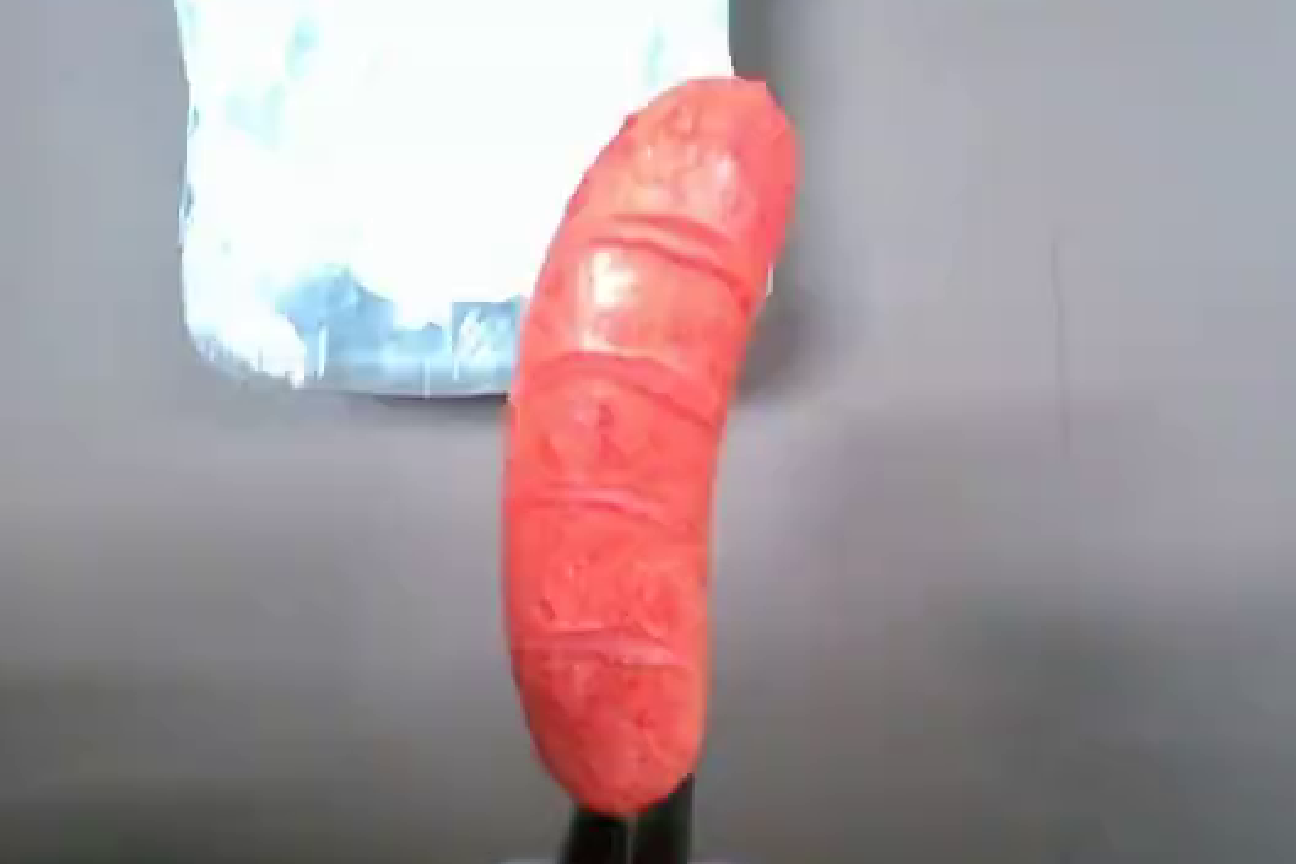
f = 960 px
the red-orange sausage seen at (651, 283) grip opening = 1in
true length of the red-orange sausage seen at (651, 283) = 4in
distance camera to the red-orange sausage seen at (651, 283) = 5in
